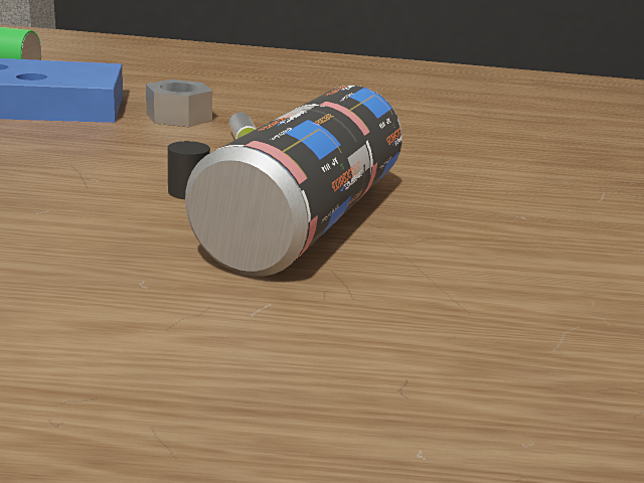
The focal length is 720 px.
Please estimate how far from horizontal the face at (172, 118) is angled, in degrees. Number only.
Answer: 90
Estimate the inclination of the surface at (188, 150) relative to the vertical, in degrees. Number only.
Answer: 88
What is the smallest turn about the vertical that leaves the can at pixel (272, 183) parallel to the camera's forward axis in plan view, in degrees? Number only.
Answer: 20
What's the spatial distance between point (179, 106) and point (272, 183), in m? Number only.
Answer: 0.216
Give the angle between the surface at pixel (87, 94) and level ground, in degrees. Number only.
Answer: 90
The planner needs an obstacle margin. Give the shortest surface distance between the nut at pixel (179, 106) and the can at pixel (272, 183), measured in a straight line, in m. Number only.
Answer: 0.102
